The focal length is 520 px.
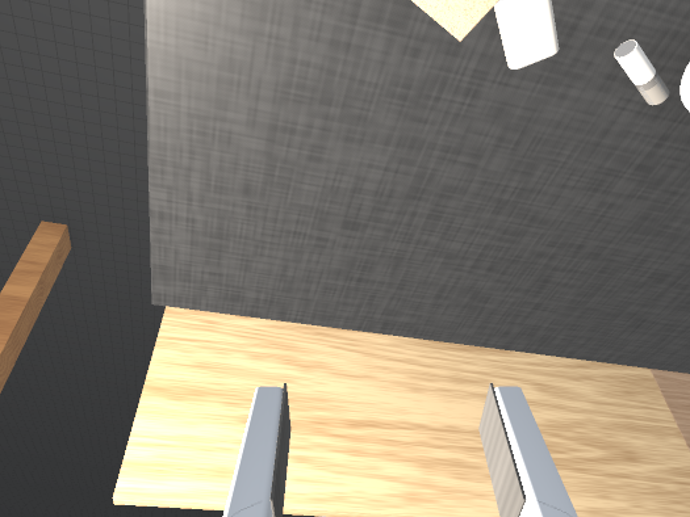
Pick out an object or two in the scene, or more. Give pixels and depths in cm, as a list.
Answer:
- battery [642,72]: 33.3 cm
- plug [527,21]: 30.8 cm

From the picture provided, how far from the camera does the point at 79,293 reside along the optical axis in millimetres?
1787

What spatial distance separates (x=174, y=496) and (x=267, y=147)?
0.396 metres

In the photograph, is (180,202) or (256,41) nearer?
(256,41)

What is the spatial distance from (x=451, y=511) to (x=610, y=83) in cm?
49.8

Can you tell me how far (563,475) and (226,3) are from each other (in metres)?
0.679

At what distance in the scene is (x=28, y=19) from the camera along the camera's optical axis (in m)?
1.110

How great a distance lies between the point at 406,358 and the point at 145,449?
1.181 feet

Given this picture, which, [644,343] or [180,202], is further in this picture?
[644,343]

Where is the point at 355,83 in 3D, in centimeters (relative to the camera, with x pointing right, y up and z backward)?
(0.7, 11.9, -35.0)

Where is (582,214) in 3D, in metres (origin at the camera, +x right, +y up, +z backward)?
(0.203, 0.038, -0.443)

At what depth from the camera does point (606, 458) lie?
2.361ft

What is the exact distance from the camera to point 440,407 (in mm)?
710

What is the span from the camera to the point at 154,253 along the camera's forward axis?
46.8 centimetres

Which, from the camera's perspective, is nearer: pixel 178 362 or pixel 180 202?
pixel 180 202

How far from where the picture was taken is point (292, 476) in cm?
60.0

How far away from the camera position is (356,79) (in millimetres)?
348

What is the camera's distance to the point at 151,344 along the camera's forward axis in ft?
6.631
